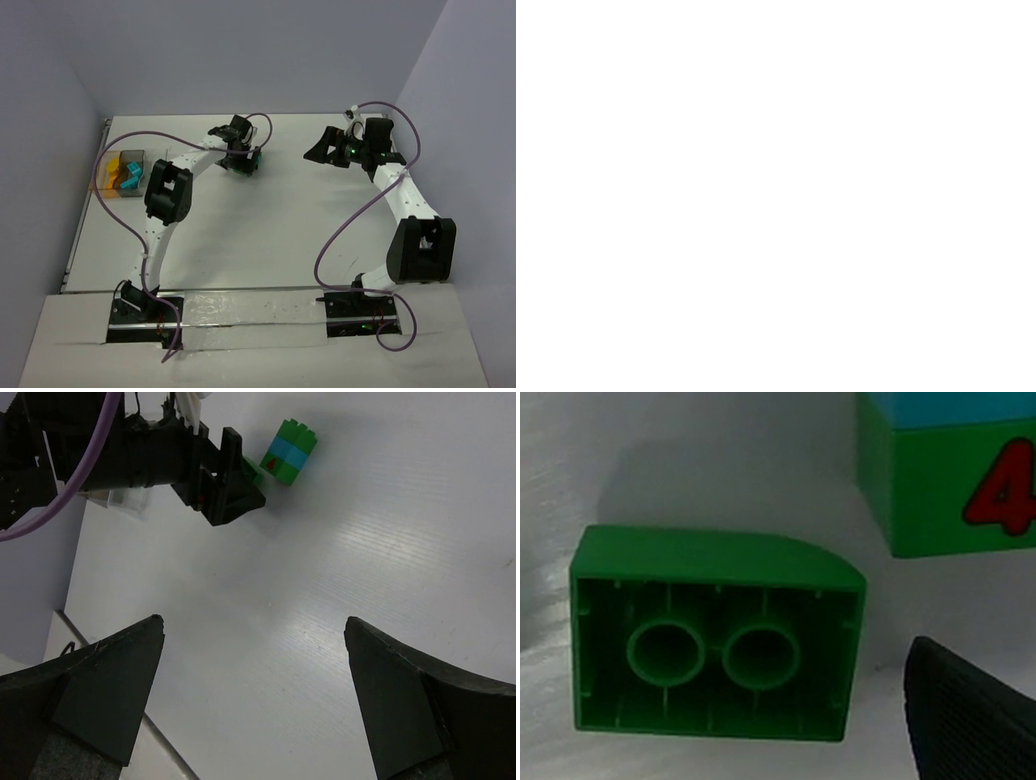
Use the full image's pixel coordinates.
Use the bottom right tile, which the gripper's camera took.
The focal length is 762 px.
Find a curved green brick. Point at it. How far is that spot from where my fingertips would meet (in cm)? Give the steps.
Where the fingertips would meet: at (684, 648), depth ≈ 14.9 cm
Curved green brick: at (714, 631), depth ≈ 13.0 cm
Ahead = object depth - fingertip depth = 13.0 - 14.9 = -1.9 cm
Right of the fingertips ≈ 0.6 cm
Down from the fingertips ≈ -0.5 cm
Total distance = √(ahead² + right² + down²) = √((-1.9)² + 0.6² + (-0.5)²) = 2.1 cm
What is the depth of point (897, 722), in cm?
15.9
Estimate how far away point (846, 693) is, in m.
0.13
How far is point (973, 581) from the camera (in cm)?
14.4
